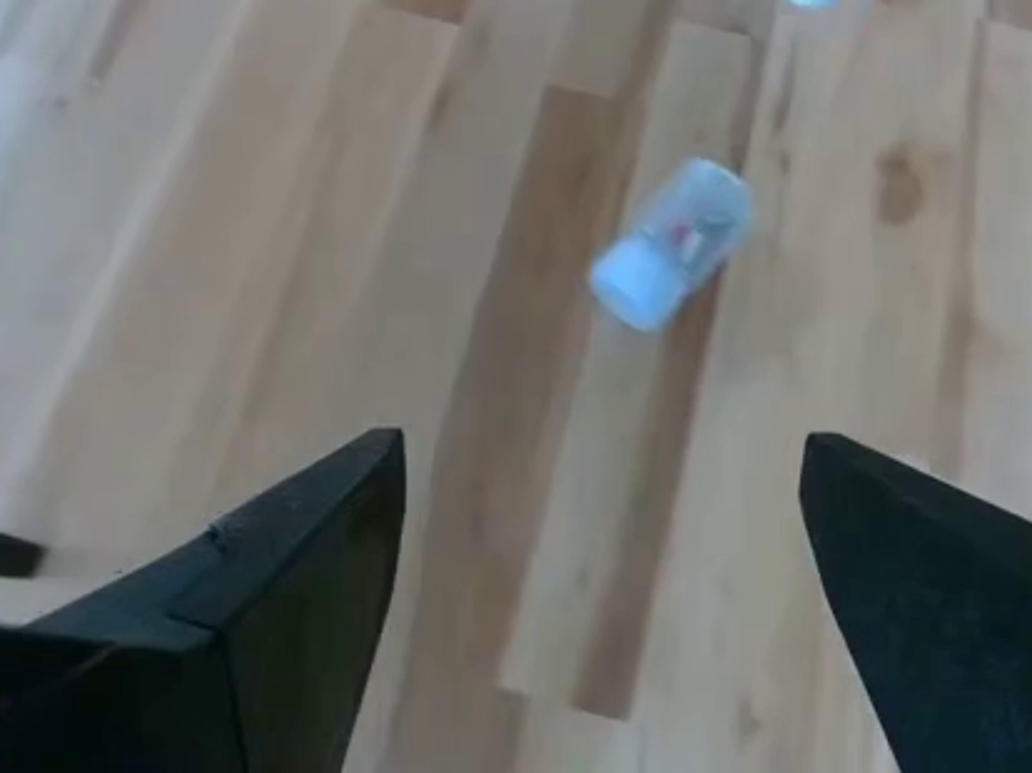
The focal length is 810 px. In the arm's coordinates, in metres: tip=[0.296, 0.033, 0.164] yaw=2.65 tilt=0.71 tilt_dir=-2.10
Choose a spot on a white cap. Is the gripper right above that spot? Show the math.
White cap: at (636, 285)
Where the gripper would land: (559, 573)
Error right in the picture ≈ 0.026 m
Error up in the picture ≈ 0.096 m
Picture right, in the arm's axes = (cos(yaw), sin(yaw)) = (cos(2.65), sin(2.65)) = (-0.882, 0.472)
Picture up, in the arm's axes = (-sin(yaw), cos(yaw)) = (-0.472, -0.882)
Move = error right × picture right + error up × picture up = 0.026 × (-0.882, 0.472) + 0.096 × (-0.472, -0.882) = (-0.068, -0.072) m
Target = tip + move = (0.296, 0.033) + (-0.068, -0.072) = (0.228, -0.039) m
Distance to move = √((-0.068)² + (-0.072)²) = 0.099 m
Lined up (within 0.02 m)? 0.099 ≥ 0.02, so no
